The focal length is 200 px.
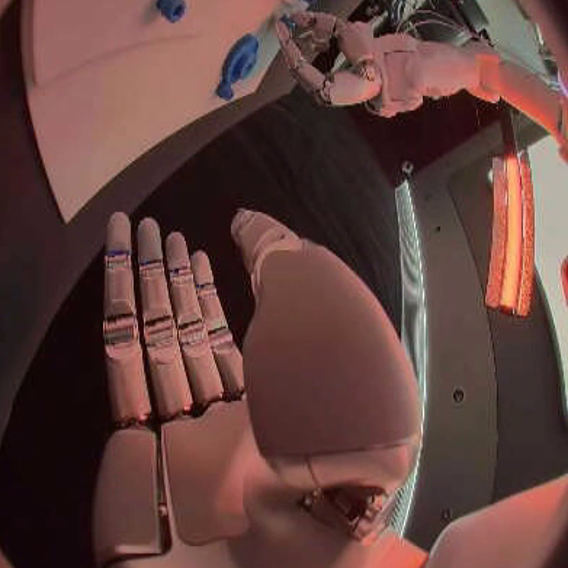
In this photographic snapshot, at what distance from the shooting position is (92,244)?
16.8 cm

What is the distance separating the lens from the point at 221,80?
200mm

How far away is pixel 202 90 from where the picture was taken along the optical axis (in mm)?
183

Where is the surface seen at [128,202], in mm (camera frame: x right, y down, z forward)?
(-211, -91, 206)

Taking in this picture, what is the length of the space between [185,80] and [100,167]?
0.361ft

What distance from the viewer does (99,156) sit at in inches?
4.02

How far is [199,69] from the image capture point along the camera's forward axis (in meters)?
0.148

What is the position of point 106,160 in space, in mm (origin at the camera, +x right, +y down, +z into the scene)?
(-154, -89, 114)

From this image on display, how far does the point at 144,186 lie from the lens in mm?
223

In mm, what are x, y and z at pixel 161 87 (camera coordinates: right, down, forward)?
(-106, -145, 121)

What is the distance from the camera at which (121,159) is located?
5.20 inches

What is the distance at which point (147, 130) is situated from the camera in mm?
143

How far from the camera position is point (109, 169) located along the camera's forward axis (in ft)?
0.408
